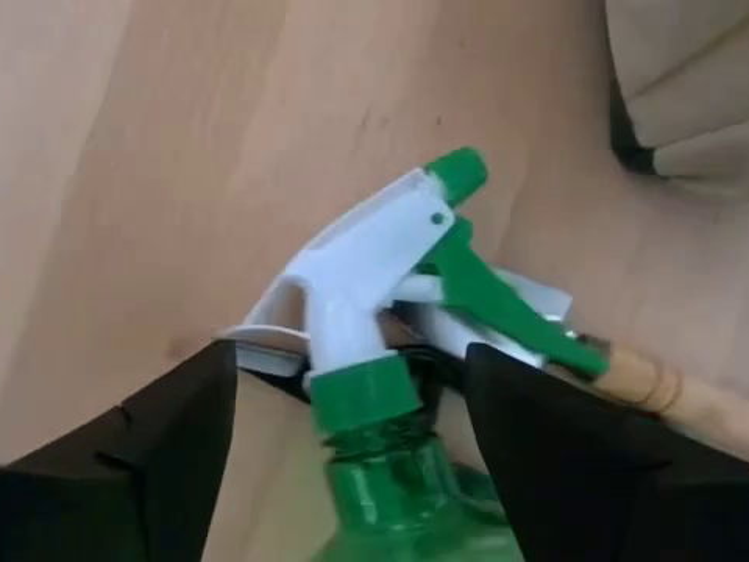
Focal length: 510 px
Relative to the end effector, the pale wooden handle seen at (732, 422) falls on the right.
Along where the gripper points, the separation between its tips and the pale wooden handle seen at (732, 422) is 5.0cm.
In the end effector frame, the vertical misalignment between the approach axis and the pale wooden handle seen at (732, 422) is 5.2cm down.
